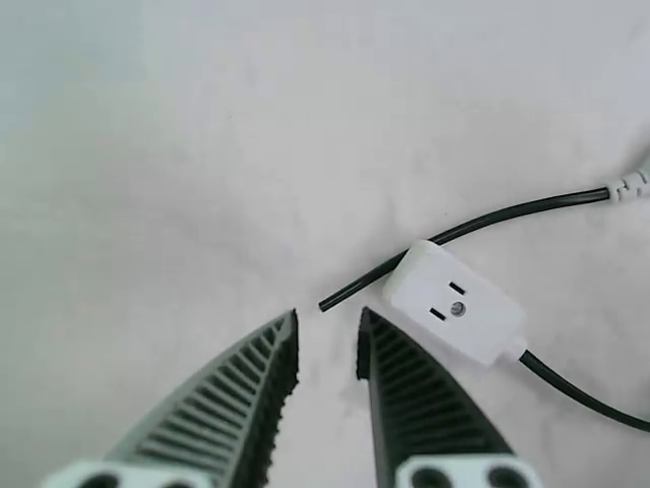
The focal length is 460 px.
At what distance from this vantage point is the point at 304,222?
178 mm

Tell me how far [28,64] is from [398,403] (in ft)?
0.613

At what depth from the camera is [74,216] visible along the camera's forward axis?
0.181 m

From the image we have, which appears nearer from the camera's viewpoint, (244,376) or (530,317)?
(244,376)

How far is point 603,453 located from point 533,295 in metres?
0.068

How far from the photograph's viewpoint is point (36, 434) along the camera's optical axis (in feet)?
0.594

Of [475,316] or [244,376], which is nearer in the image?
[244,376]

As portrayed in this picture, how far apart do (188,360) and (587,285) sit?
15.4cm

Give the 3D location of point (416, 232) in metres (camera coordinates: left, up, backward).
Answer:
(-0.039, 0.003, -0.178)

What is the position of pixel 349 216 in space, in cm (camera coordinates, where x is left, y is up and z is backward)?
(-1.3, 0.9, -17.8)

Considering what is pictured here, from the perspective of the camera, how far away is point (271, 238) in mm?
179

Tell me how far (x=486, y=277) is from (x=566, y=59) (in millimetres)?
85

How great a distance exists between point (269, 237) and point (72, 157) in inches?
3.27

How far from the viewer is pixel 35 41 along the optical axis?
182 mm

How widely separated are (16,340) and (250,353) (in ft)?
0.413

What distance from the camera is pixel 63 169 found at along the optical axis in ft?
0.594

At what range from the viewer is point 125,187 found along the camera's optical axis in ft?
0.591

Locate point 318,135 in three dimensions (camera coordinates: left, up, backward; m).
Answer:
(-0.001, 0.040, -0.178)

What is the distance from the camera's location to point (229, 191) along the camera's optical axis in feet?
0.587

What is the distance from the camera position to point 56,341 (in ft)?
0.592
